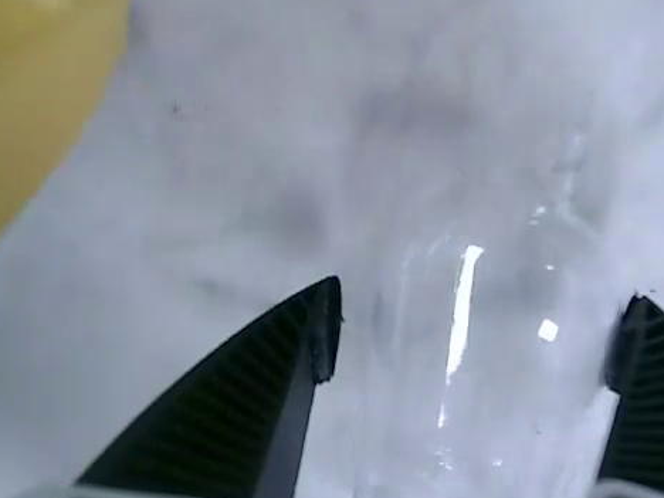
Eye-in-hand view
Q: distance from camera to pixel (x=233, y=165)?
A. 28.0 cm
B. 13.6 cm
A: B.
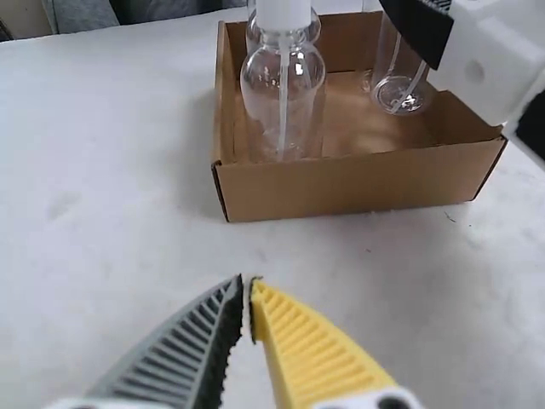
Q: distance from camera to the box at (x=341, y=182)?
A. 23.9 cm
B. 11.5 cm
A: A.
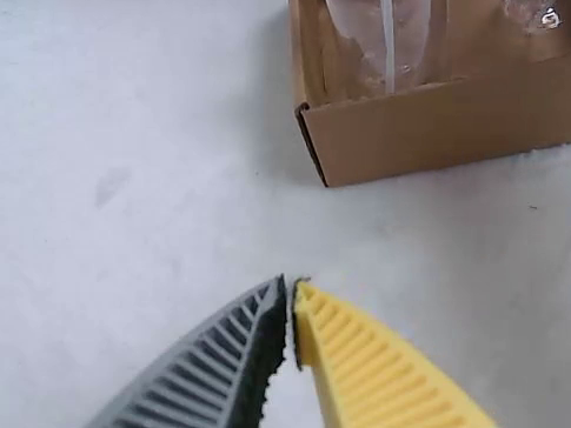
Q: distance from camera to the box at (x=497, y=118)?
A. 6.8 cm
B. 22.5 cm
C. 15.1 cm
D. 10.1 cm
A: B.
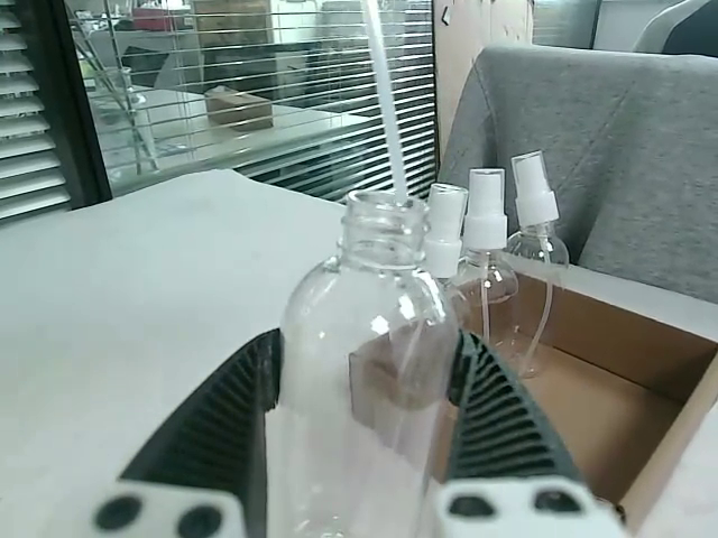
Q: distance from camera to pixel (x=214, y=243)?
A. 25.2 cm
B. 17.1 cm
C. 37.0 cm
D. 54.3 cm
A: D.
